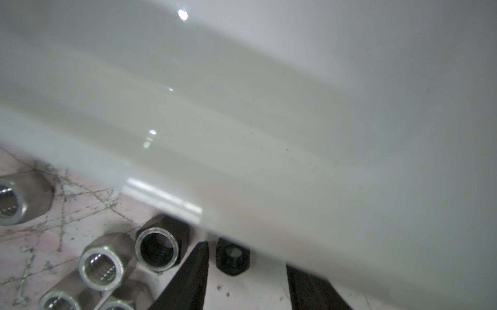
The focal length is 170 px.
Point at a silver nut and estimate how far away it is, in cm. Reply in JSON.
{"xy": [104, 267], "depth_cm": 9.5}
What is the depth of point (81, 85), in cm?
9.0
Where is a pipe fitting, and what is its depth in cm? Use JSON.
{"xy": [70, 295], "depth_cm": 9.1}
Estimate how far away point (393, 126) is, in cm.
9.1
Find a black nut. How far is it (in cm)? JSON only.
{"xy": [232, 254], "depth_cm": 9.7}
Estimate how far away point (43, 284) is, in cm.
10.3
